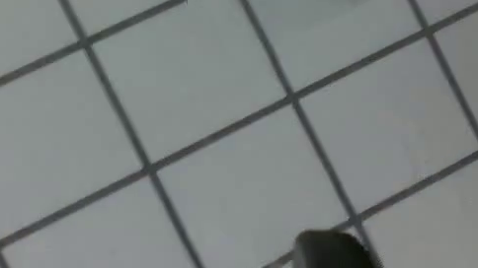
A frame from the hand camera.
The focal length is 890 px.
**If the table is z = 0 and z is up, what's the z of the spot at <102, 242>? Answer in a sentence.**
It's 0.000 metres up.

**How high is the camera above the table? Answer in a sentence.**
The camera is at 0.241 metres.

